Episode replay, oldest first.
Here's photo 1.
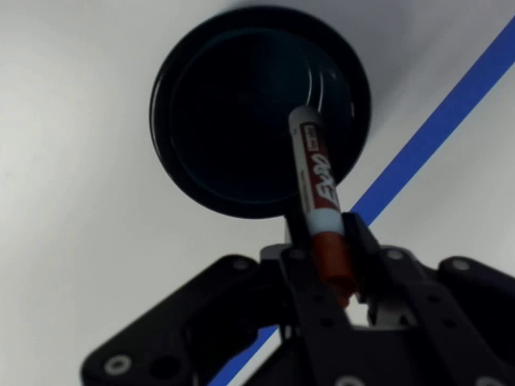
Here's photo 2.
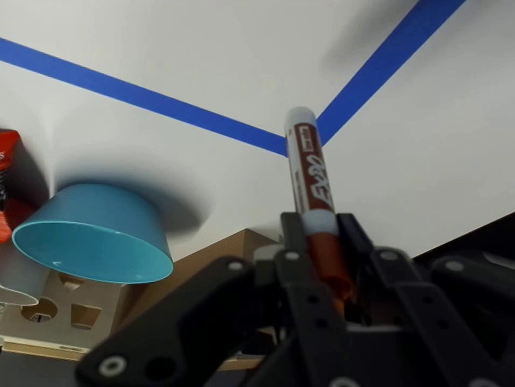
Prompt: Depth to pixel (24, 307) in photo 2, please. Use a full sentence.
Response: From where the picture was taken, pixel (24, 307) in photo 2 is about 21 inches away.

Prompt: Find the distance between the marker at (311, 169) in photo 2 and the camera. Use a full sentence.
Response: Seen from the camera, the marker at (311, 169) in photo 2 lies at a depth of 7 inches.

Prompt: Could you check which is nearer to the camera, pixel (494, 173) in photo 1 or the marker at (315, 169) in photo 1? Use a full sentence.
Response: Looking at pixel (494, 173) in photo 1 and the marker at (315, 169) in photo 1, what sits nearer the lens is the marker at (315, 169) in photo 1.

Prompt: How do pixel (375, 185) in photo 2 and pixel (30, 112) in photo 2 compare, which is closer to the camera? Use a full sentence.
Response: The nearer to the camera, of pixel (375, 185) in photo 2 and pixel (30, 112) in photo 2, is pixel (30, 112) in photo 2.

